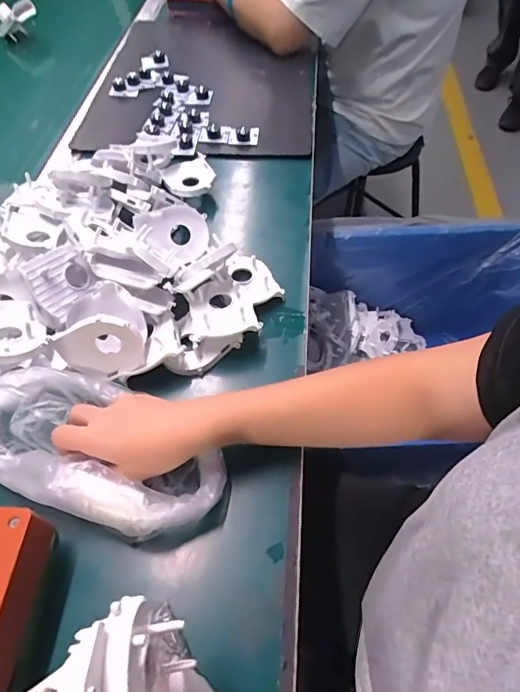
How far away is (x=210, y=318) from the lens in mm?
461

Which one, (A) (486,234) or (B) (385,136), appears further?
(B) (385,136)

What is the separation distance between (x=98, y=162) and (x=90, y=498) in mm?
431

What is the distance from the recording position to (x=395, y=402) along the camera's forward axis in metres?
0.37

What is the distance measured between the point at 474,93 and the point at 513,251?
4.488 feet

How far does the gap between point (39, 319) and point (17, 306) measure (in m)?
0.04

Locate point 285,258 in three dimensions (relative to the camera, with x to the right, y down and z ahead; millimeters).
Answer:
(31, -105, 554)

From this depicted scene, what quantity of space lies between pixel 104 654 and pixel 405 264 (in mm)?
778

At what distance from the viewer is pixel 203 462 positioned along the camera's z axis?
390mm

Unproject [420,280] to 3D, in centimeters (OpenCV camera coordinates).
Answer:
(30.6, -12.3, 85.7)

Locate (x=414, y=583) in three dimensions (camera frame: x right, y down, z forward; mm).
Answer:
(108, 166, 301)

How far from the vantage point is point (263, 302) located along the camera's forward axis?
0.51 metres

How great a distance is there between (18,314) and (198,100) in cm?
48.8

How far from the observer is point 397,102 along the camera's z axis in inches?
38.43

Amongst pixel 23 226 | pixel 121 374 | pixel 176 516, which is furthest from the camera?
pixel 23 226

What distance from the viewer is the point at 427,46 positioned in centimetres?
86.6

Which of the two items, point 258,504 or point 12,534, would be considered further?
point 258,504

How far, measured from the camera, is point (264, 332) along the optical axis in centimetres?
48.2

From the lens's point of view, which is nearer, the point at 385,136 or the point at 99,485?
the point at 99,485

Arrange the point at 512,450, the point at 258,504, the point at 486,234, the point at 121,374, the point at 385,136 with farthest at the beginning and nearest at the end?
1. the point at 385,136
2. the point at 486,234
3. the point at 121,374
4. the point at 258,504
5. the point at 512,450

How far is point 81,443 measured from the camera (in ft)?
1.19

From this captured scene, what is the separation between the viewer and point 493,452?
10.44 inches

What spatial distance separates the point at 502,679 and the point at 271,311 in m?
0.37
